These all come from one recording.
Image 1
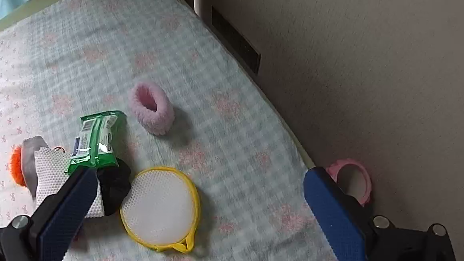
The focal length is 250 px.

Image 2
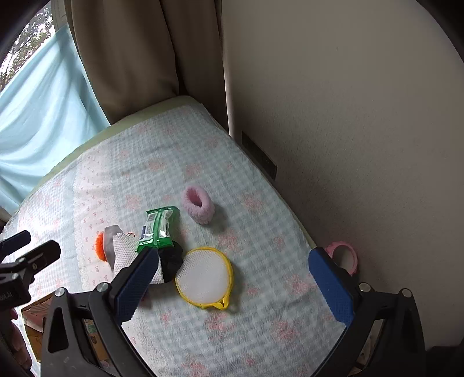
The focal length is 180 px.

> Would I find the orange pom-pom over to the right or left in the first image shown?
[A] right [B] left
B
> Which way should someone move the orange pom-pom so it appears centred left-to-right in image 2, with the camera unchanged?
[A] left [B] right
B
